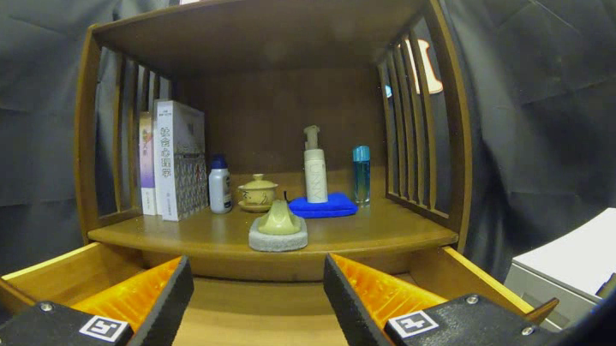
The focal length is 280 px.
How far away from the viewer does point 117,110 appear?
0.39 m

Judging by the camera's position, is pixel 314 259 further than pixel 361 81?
No

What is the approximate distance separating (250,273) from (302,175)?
0.30 metres

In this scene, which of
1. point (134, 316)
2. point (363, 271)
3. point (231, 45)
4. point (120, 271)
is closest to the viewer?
point (134, 316)

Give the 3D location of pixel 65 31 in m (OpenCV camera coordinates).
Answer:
(-0.934, -0.626, 0.648)

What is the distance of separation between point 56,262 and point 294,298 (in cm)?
33.7

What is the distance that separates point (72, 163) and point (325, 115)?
2.847 feet

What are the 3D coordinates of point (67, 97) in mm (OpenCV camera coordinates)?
(-870, -298, 709)

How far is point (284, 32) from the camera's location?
413 mm

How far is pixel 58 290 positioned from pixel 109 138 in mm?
866

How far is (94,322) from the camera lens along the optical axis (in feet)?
0.19

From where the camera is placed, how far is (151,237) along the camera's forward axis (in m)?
0.35

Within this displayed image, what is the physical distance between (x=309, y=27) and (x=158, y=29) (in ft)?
0.82

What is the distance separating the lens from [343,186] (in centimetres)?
65.5

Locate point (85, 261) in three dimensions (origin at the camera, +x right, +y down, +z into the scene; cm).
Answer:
(-29.3, 15.6, 27.9)

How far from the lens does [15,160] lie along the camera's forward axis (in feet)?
1.63

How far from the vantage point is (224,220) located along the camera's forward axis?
469 mm

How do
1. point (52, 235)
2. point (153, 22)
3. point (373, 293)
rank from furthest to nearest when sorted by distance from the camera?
point (52, 235)
point (153, 22)
point (373, 293)

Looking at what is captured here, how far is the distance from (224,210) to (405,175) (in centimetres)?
36.3

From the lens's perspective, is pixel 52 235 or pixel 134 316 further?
pixel 52 235

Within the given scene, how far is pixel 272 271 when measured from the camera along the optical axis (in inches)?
16.76

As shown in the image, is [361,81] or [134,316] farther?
[361,81]

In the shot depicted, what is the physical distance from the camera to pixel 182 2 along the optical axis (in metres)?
1.05
